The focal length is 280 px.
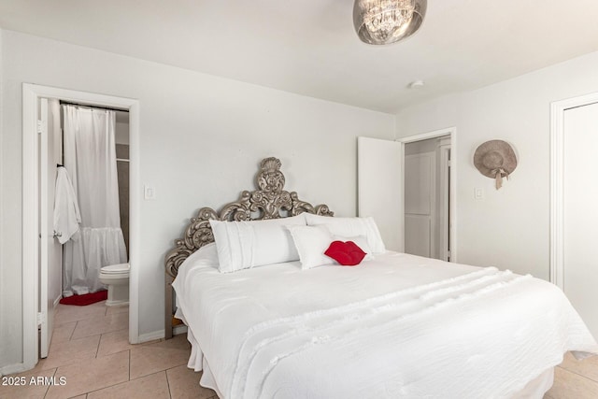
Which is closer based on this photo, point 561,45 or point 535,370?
point 535,370

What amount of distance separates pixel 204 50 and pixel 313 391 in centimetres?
239

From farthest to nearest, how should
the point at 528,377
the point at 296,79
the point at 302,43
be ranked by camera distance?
1. the point at 296,79
2. the point at 302,43
3. the point at 528,377

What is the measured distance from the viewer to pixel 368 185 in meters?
3.62

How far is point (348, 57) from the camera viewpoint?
2346 millimetres

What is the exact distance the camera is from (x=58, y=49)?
2.15 meters

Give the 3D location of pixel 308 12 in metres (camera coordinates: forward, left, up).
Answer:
(1.77, -0.06, 1.16)

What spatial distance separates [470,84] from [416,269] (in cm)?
209

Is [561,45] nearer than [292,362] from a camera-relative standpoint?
No

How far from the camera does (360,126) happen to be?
372cm

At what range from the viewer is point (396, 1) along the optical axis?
1381 mm

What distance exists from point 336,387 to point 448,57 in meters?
2.56

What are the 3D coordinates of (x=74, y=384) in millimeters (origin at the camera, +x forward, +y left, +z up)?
(1864, 1474, -1214)

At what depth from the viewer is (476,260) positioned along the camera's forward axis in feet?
10.2

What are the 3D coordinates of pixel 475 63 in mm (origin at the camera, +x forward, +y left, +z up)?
(2457, -1523, 1179)

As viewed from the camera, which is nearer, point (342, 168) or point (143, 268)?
point (143, 268)

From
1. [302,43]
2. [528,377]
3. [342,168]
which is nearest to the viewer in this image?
[528,377]

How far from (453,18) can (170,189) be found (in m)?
2.50

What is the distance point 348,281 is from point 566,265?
2130 mm

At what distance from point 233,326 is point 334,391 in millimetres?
555

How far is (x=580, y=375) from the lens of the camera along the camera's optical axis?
2004mm

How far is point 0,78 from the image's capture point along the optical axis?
1989 mm

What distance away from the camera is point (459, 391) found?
1.09 m
